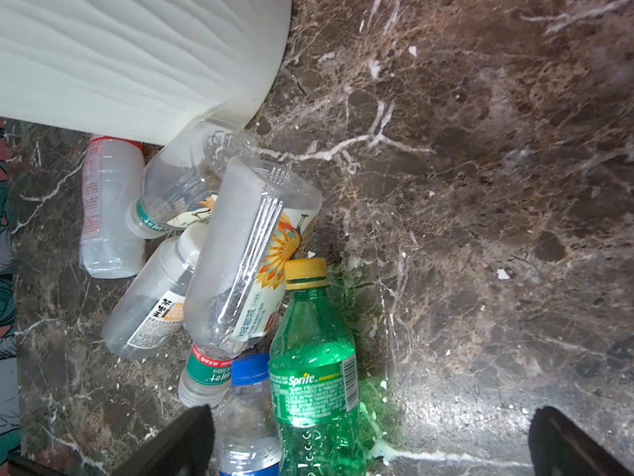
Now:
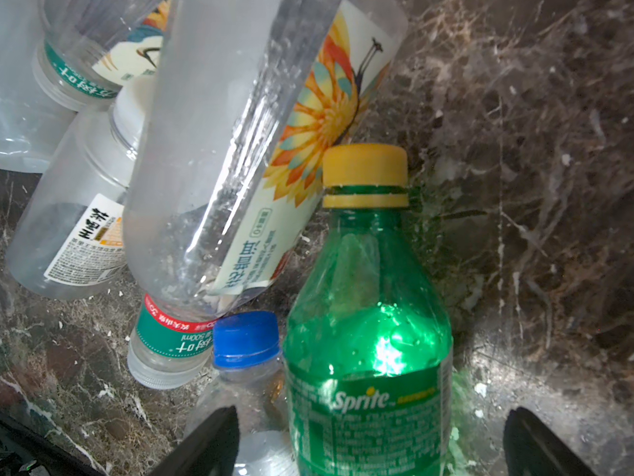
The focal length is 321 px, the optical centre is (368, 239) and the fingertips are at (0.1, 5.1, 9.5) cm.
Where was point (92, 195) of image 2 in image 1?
[164, 291]
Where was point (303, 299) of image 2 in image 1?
[276, 337]
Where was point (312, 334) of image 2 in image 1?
[280, 352]
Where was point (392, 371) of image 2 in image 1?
[316, 365]
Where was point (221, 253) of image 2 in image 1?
[237, 317]
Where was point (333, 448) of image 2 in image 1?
[289, 406]
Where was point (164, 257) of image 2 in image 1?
[207, 321]
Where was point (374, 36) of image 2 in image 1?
[302, 213]
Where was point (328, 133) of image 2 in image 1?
[286, 254]
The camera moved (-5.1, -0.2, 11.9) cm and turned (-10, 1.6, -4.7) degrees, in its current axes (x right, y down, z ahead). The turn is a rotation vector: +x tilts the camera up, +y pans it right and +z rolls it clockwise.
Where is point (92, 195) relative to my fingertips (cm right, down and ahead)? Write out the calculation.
In image 1: (164, 291)
Lens distortion: small
With the camera's turn undone = (164, 291) rotated by (10, -1.6, 4.7) degrees = (152, 218)
Shift in x = 152 - 92 = 60 px
Pixels from centre = 152 - 368 = -216 px
Depth = (focal length * move right - pixels from centre * move ahead) / shift = (321 * (-5.1) - (-216) * 11.9) / 60 = (-1637.1 - (-2570.4)) / 60 = 933.3 / 60 = 15.6 cm
Right of the camera = (x - centre x) * depth / focal length = (92 - 368) * 15.6 / 321 = -13.4 cm
Down from the camera = (y - centre y) * depth / focal length = (195 - 239) * 15.6 / 321 = -2.1 cm
From the fingertips = (right, down, depth) - fingertips = (-13.4, -2.1, 15.6) - (0.1, 5.1, 9.5) = (-13.5, -7.2, 6.1) cm
Between the fingers? no
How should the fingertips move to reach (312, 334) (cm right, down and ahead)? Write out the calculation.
In image 1: (280, 352)
Lens distortion: small, but non-square pixels can throw off triangulation
Depth by eye: about 10.3 cm
Right of the camera: about -1.8 cm
Down from the camera: about 2.8 cm
From the fingertips = (right, down, depth) - fingertips = (-1.8, 2.8, 10.3) - (0.1, 5.1, 9.5) = (-1.9, -2.3, 0.8) cm
Between the fingers? no
